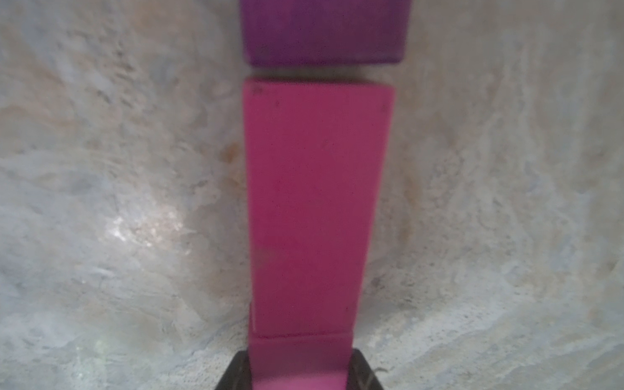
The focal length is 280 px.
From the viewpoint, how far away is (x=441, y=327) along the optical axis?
0.109 m

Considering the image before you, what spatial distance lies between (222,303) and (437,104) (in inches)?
3.27

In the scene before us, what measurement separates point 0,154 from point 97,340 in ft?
0.199

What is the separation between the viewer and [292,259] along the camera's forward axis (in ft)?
0.221

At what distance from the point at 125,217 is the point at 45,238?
2.3 centimetres

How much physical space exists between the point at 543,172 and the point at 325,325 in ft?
0.250

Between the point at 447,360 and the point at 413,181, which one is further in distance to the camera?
the point at 447,360

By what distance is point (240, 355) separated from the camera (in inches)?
3.39

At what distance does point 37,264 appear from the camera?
7.5 cm

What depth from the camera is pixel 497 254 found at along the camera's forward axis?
9.8cm

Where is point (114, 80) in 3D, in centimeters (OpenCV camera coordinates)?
(-4.3, -2.3, 6.0)

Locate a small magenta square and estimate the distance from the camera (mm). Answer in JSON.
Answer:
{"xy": [298, 374], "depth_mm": 85}

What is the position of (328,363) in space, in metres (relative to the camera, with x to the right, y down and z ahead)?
(0.005, 0.048, 0.085)

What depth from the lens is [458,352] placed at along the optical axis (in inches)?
4.63

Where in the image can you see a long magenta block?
[316,204]

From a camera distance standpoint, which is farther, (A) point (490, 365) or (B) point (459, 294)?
(A) point (490, 365)

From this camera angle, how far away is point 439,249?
0.306 feet

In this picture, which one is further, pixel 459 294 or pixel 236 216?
pixel 459 294

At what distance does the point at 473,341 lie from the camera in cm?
11.6
